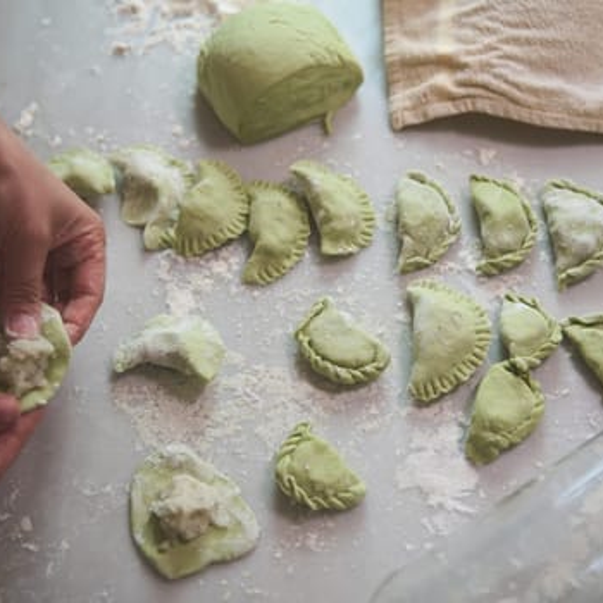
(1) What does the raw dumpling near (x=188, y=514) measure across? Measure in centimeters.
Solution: Around 8.0 centimeters, I'd say.
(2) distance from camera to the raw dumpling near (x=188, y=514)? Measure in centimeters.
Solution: 80.3 centimeters.
